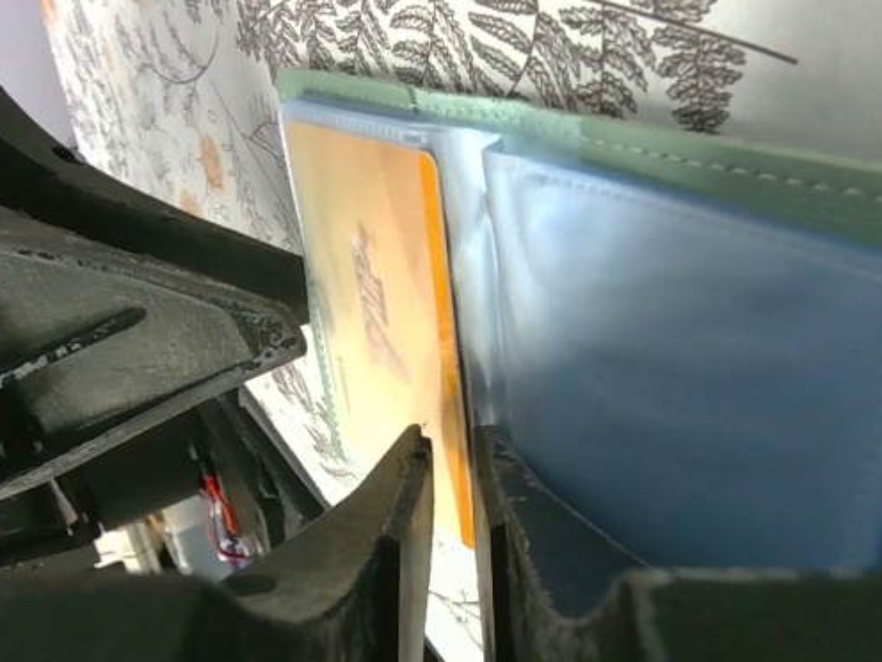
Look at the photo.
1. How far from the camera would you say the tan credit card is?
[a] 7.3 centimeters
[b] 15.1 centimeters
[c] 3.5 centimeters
[b]
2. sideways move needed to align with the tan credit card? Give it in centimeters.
Left: 1.8 centimeters.
